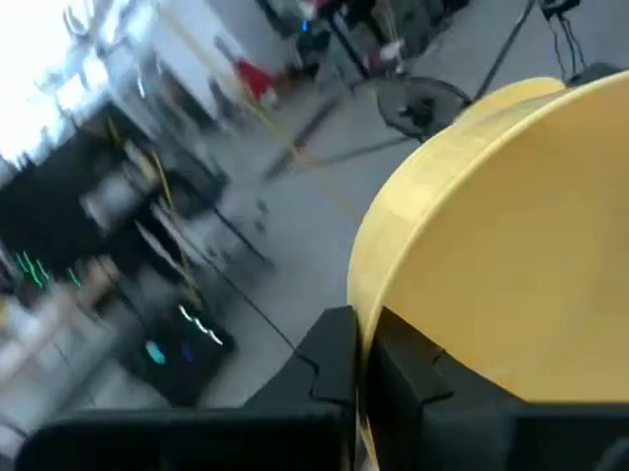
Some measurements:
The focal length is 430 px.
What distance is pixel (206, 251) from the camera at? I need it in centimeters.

Estimated at 322 cm.

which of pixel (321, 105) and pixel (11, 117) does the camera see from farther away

Pixel (321, 105) is deeper.

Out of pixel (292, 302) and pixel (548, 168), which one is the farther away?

Probably pixel (292, 302).

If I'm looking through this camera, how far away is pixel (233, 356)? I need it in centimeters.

The depth is 261 cm.

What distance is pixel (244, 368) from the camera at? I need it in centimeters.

244 cm from the camera.

